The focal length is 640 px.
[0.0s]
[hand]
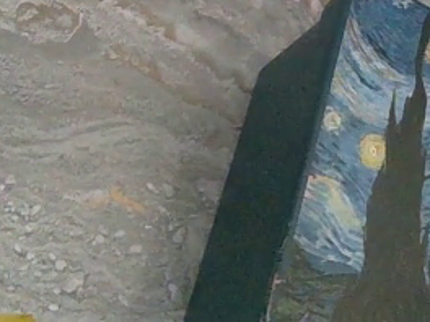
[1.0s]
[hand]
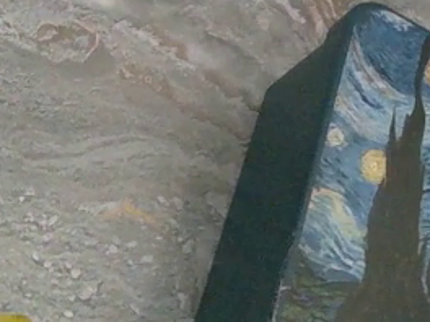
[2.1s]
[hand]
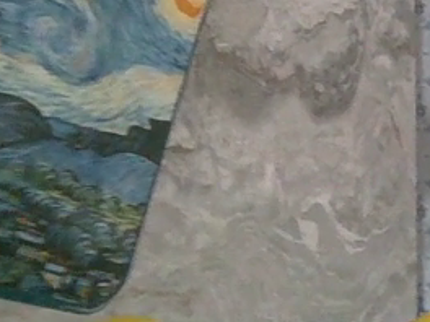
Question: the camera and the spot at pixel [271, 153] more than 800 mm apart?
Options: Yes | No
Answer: No

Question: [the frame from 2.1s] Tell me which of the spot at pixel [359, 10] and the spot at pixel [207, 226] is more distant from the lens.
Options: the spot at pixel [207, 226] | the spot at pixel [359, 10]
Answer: the spot at pixel [359, 10]

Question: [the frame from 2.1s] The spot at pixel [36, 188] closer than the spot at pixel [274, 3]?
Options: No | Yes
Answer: Yes

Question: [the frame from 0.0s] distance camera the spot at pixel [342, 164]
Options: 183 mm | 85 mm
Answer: 183 mm

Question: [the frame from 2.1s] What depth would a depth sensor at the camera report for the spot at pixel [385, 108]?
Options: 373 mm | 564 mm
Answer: 564 mm

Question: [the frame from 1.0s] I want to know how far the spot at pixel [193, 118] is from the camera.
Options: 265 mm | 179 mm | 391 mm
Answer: 265 mm

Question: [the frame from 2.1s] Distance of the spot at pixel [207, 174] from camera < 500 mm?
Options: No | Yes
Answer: Yes

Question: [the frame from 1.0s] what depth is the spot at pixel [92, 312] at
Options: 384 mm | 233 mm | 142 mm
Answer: 233 mm

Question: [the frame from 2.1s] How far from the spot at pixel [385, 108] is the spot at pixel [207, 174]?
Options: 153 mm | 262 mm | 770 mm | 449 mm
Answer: 262 mm

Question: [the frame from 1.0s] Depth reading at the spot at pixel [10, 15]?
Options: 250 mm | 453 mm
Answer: 250 mm

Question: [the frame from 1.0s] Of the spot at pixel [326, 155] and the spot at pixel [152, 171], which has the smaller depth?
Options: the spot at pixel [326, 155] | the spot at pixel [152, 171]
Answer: the spot at pixel [326, 155]

